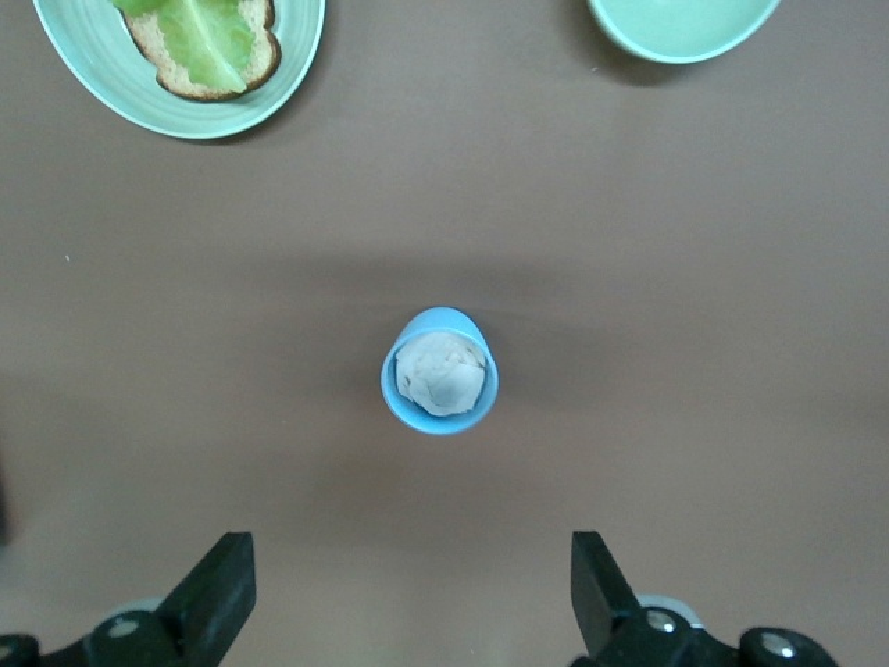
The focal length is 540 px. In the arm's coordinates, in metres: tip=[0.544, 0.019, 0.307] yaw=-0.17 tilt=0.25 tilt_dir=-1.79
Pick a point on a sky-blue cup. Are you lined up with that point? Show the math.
Sky-blue cup: at (439, 318)
Where the gripper would land: (436, 323)
Offset right in the image ≈ 0.001 m
Offset up in the image ≈ -0.004 m
Image right, in the arm's axes = (cos(yaw), sin(yaw)) = (cos(-0.17), sin(-0.17)) = (0.986, -0.169)
Image up, in the arm's axes = (-sin(yaw), cos(yaw)) = (0.169, 0.986)
Move = offset right × image right + offset up × image up = 0.001 × (0.986, -0.169) + (-0.004) × (0.169, 0.986) = (0.000, -0.004) m
New position = tip + move = (0.544, 0.019) + (0.000, -0.004) = (0.544, 0.015) m
Length of the move = √(0.000² + (-0.004)²) = 0.004 m
Lined up (within 0.02 m)? 0.004 < 0.02, so yes
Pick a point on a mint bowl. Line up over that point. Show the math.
Mint bowl: at (661, 31)
Where the gripper would land: (436, 323)
Offset right in the image ≈ 0.162 m
Offset up in the image ≈ 0.191 m
Image right, in the arm's axes = (cos(yaw), sin(yaw)) = (cos(-0.17), sin(-0.17)) = (0.986, -0.169)
Image up, in the arm's axes = (-sin(yaw), cos(yaw)) = (0.169, 0.986)
Move = offset right × image right + offset up × image up = 0.162 × (0.986, -0.169) + 0.191 × (0.169, 0.986) = (0.192, 0.161) m
New position = tip + move = (0.544, 0.019) + (0.192, 0.161) = (0.736, 0.180) m
Length of the move = √(0.192² + 0.161²) = 0.251 m
Lined up to begin with (within 0.02 m)? 0.251 ≥ 0.02, so no
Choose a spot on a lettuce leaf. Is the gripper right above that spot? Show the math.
Lettuce leaf: at (209, 38)
Where the gripper would land: (436, 323)
Offset right in the image ≈ -0.153 m
Offset up in the image ≈ 0.192 m
Image right, in the arm's axes = (cos(yaw), sin(yaw)) = (cos(-0.17), sin(-0.17)) = (0.986, -0.169)
Image up, in the arm's axes = (-sin(yaw), cos(yaw)) = (0.169, 0.986)
Move = offset right × image right + offset up × image up = -0.153 × (0.986, -0.169) + 0.192 × (0.169, 0.986) = (-0.118, 0.215) m
New position = tip + move = (0.544, 0.019) + (-0.118, 0.215) = (0.426, 0.234) m
Length of the move = √((-0.118)² + 0.215²) = 0.245 m
Lined up (within 0.02 m)? 0.245 ≥ 0.02, so no
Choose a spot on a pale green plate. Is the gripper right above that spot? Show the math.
Pale green plate: at (88, 34)
Where the gripper would land: (436, 323)
Offset right in the image ≈ -0.249 m
Offset up in the image ≈ 0.201 m
Image right, in the arm's axes = (cos(yaw), sin(yaw)) = (cos(-0.17), sin(-0.17)) = (0.986, -0.169)
Image up, in the arm's axes = (-sin(yaw), cos(yaw)) = (0.169, 0.986)
Move = offset right × image right + offset up × image up = -0.249 × (0.986, -0.169) + 0.201 × (0.169, 0.986) = (-0.212, 0.240) m
New position = tip + move = (0.544, 0.019) + (-0.212, 0.240) = (0.332, 0.259) m
Length of the move = √((-0.212)² + 0.240²) = 0.320 m
Lined up (within 0.02 m)? 0.320 ≥ 0.02, so no
